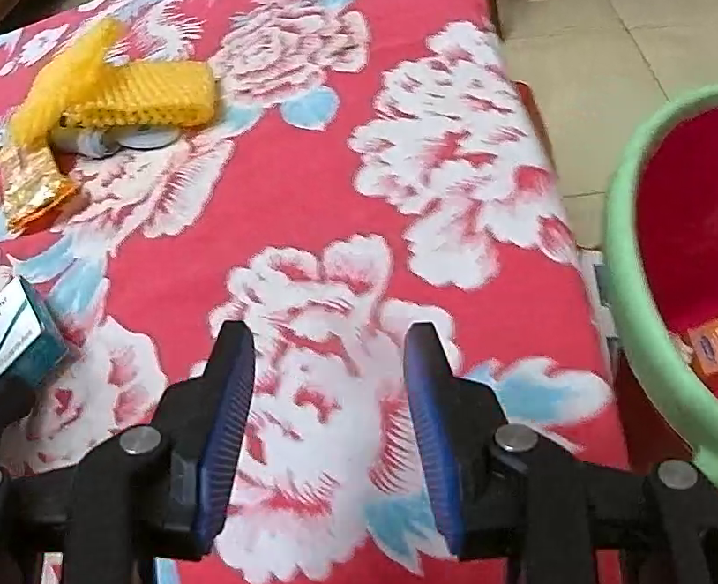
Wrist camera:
The range from the camera to the bin near (629, 231) is 8.9 inches.
The range from the camera to the surface at (391, 435) is 7.2 inches.
The range from the camera to the surface at (326, 116) is 10.9 inches.
The range from the camera to the surface at (146, 256) is 9.8 inches.
The range from the camera to the surface at (144, 138) is 11.6 inches.
The range from the camera to the surface at (547, 18) is 45.7 inches.
